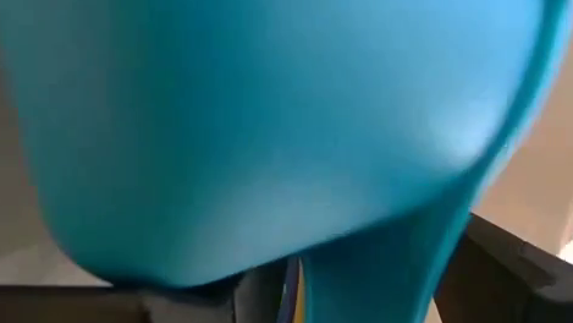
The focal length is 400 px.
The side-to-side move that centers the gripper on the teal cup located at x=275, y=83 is 1.5 centimeters left.
